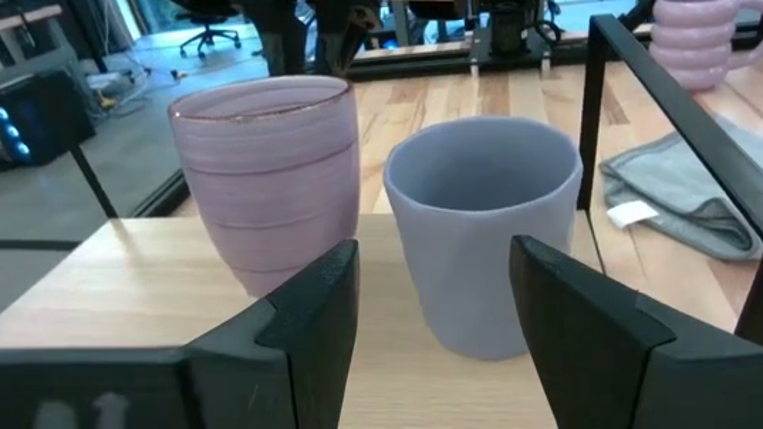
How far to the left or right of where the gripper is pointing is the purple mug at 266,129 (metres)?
0.061 m to the left.
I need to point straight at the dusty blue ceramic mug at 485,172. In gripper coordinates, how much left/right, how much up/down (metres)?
The gripper should go 0.042 m to the right and 0.028 m down.
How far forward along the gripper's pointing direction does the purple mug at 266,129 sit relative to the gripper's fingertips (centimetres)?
Close to 8.7 cm.
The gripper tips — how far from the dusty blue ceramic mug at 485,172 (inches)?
That's about 6.0 in.
